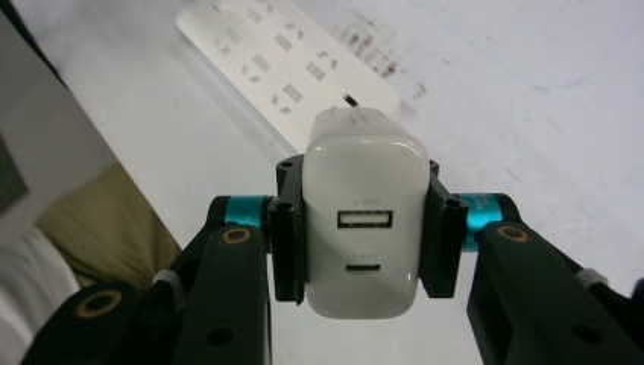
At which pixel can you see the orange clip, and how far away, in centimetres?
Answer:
Not in view.
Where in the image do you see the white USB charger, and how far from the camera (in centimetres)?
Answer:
(363, 251), 9.1 centimetres
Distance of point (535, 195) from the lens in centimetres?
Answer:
23.8
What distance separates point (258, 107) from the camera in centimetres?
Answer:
26.9
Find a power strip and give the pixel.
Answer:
(281, 69)
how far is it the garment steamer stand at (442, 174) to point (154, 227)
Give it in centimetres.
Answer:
Not in view.
